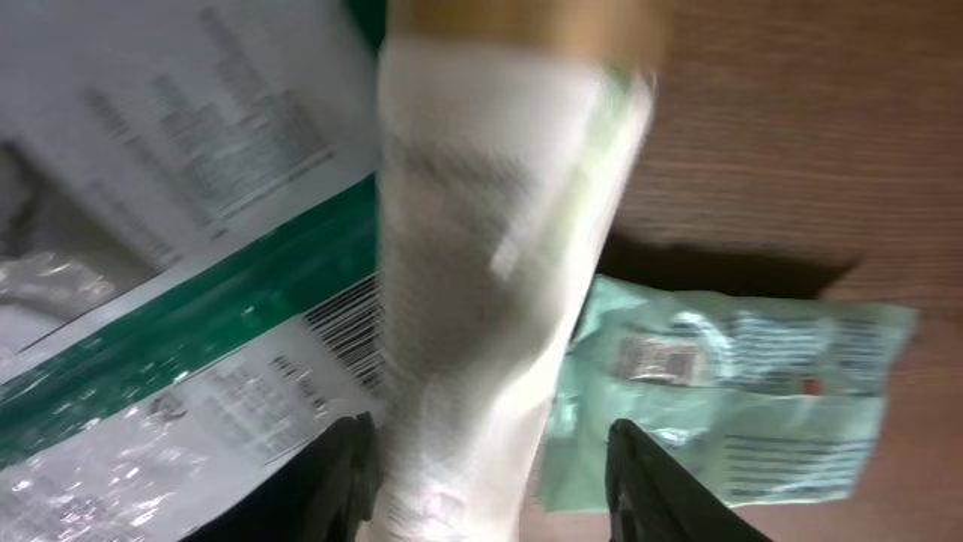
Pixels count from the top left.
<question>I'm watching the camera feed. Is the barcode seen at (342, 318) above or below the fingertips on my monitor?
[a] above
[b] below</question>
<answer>[a] above</answer>
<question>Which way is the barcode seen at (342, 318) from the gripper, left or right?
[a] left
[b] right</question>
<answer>[a] left</answer>
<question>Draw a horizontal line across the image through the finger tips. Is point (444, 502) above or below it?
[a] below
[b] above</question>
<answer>[a] below</answer>
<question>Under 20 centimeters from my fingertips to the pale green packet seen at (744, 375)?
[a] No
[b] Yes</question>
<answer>[b] Yes</answer>
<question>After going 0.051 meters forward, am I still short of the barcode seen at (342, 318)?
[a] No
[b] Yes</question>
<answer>[a] No</answer>
